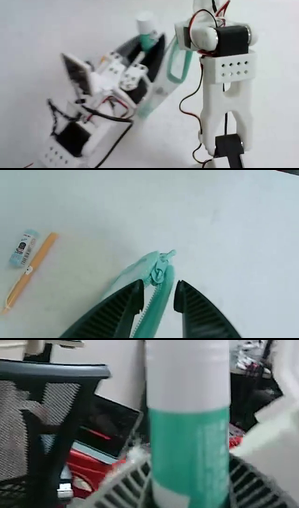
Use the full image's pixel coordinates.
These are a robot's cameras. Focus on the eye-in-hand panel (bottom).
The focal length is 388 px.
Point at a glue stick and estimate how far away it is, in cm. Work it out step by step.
Pixel: (188, 458)
Endpoints: (151, 451), (228, 451)
Apparent span = 228 - 151 = 77 px
True span ≈ 2.1 cm
Depth = focal length · true span / apparent span = 388 · 2.1 / 77 = 10.6 cm
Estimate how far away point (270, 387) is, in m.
2.156
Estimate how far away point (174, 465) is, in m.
0.101
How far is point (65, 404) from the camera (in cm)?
67.6
